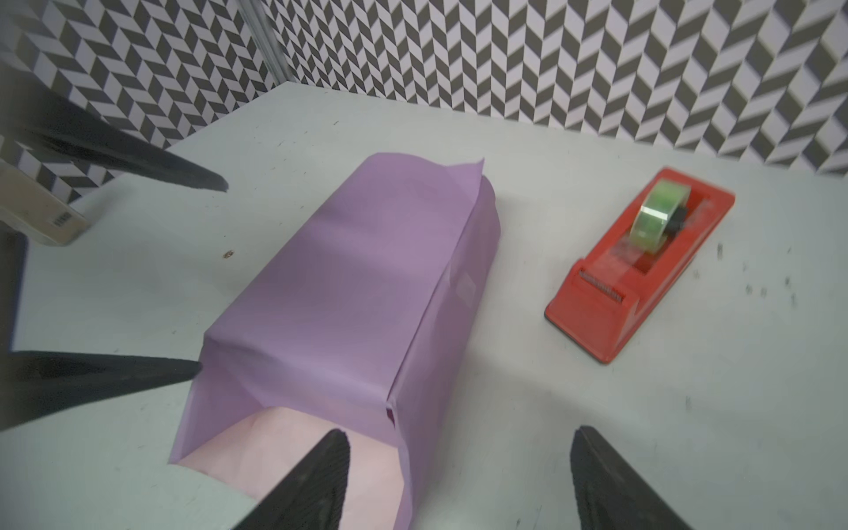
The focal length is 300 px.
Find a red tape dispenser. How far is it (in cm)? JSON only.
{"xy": [619, 280], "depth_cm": 19.9}
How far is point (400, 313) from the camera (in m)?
0.18
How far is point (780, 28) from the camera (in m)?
0.30
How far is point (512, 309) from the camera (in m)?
0.26
